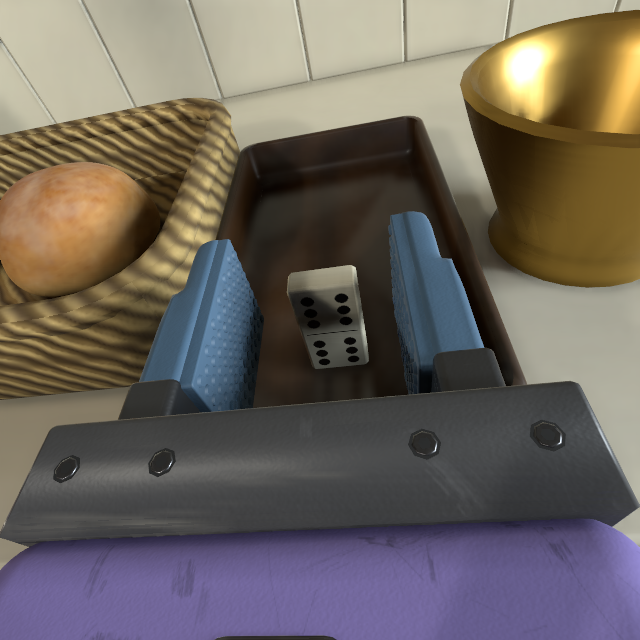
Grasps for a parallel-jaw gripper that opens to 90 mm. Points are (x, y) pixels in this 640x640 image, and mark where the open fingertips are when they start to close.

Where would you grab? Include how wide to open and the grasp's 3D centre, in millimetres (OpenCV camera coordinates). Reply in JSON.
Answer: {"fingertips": [[258, 350], [407, 322]], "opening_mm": 59, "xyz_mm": [5, 6, 156]}

